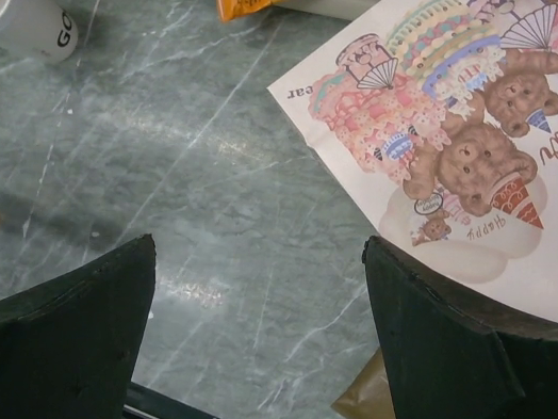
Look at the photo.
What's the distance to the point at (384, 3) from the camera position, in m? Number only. 0.302
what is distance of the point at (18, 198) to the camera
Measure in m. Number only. 0.474
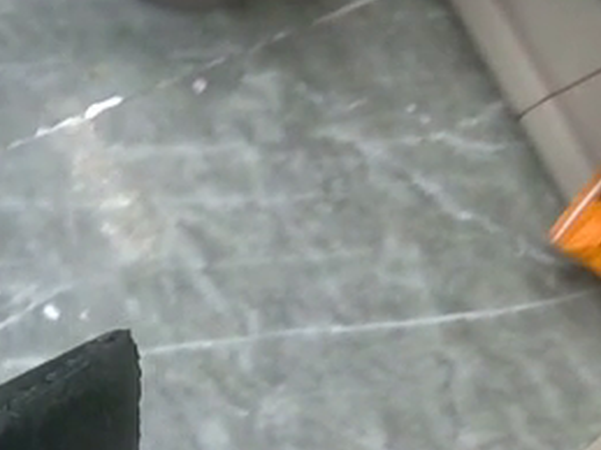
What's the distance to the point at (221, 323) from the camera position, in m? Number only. 0.485
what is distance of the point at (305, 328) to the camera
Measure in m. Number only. 0.493
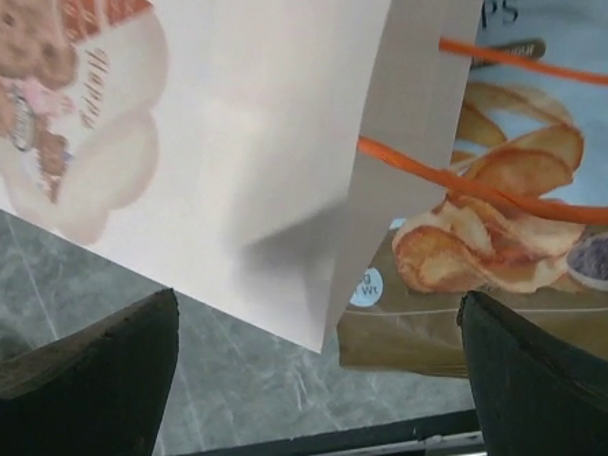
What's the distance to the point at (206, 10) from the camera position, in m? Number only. 0.150
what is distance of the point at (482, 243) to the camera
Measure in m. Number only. 0.255
